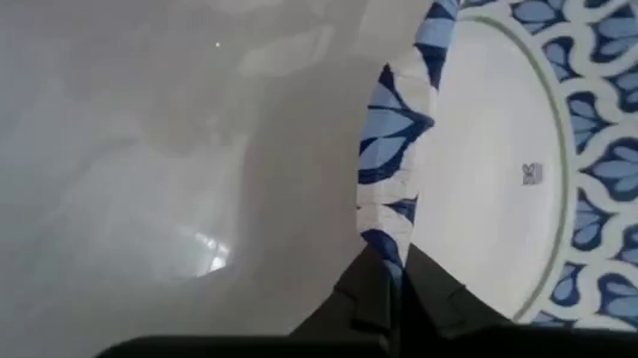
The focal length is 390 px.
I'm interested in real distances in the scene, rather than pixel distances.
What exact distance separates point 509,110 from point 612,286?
0.097m

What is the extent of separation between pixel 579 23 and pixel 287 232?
6.75 inches

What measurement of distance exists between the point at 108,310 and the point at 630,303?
0.680 ft

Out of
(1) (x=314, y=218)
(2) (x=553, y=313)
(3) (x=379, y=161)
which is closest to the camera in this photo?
(3) (x=379, y=161)

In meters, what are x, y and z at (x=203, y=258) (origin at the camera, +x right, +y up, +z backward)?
(-0.032, -0.022, -0.109)

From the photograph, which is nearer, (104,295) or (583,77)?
(104,295)

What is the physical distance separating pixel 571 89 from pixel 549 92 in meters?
0.010

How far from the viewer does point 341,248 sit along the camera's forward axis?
133 mm

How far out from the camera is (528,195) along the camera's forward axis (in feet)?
0.615

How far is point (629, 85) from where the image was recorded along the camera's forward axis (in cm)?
17.9

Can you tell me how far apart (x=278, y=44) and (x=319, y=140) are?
0.035 meters

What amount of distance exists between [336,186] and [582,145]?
14.2cm

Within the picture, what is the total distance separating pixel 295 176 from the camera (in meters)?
0.128

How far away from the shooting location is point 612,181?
0.602 ft

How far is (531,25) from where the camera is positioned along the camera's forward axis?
0.592 ft

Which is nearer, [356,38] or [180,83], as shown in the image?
[180,83]

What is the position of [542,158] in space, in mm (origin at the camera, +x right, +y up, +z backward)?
(115, 10, -191)

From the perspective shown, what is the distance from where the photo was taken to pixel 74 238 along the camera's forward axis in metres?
0.095

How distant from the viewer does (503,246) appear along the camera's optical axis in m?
0.181

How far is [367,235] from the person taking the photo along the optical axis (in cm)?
9.2

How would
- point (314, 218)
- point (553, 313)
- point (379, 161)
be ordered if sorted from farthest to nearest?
1. point (553, 313)
2. point (314, 218)
3. point (379, 161)

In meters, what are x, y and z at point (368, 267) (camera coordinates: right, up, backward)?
(0.011, -0.019, -0.082)

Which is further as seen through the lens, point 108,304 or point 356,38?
point 356,38
